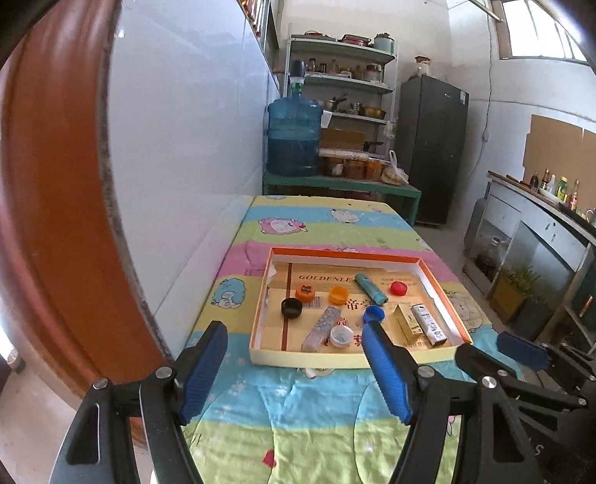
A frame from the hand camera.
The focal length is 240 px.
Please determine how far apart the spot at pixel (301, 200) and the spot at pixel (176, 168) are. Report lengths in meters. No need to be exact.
Just about 0.59 meters.
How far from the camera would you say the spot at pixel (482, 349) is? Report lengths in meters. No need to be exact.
0.26 meters from the camera.
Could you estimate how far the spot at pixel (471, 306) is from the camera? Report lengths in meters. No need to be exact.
The camera is 0.35 meters from the spot at pixel (471, 306).
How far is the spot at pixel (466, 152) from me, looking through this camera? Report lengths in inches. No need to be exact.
It's roughly 72 inches from the lens.
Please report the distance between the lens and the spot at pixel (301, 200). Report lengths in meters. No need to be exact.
Its depth is about 0.81 meters.
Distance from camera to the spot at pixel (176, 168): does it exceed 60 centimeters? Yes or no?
no
